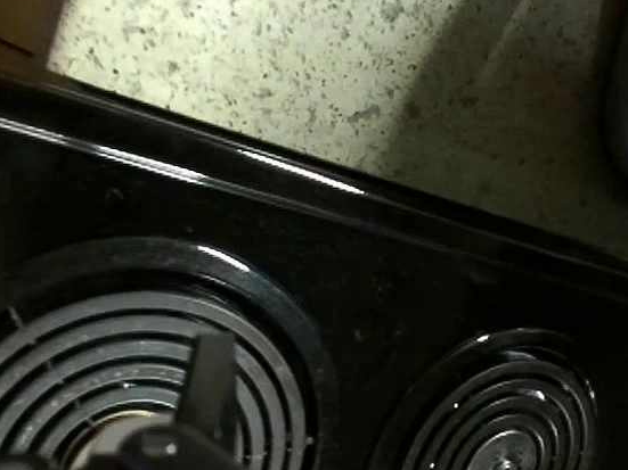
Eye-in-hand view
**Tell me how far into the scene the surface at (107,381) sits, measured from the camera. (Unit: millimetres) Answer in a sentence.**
In camera coordinates, the surface at (107,381) has a depth of 379 millimetres.

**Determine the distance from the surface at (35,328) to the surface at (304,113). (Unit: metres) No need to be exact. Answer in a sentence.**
The direct distance between the surface at (35,328) and the surface at (304,113) works out to 0.18 metres.

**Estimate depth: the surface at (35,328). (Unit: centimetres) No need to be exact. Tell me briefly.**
The depth of the surface at (35,328) is 36 centimetres.

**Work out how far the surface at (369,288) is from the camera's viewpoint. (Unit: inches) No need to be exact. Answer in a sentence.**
Looking through the camera, the surface at (369,288) is about 17 inches away.

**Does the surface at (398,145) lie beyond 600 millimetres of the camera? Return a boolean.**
false

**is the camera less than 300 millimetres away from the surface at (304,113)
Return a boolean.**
false

